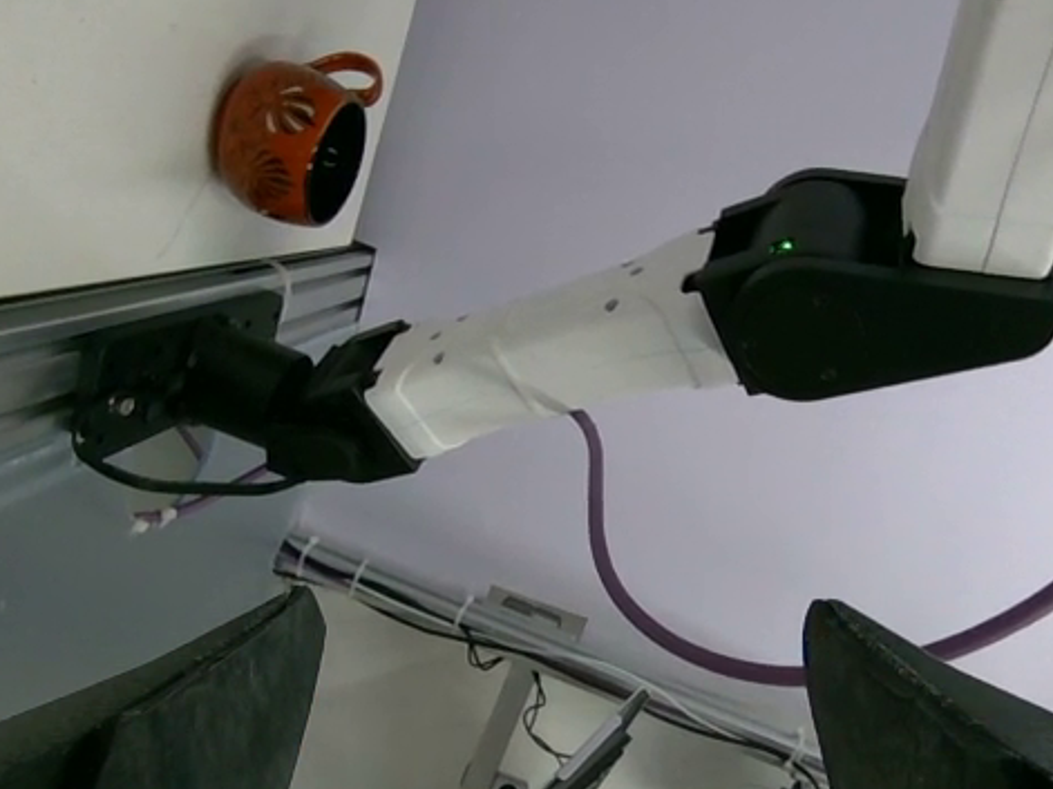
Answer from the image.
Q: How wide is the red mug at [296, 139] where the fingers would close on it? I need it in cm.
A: approx. 8.2 cm
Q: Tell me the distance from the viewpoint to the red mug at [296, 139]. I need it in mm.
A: approx. 442 mm
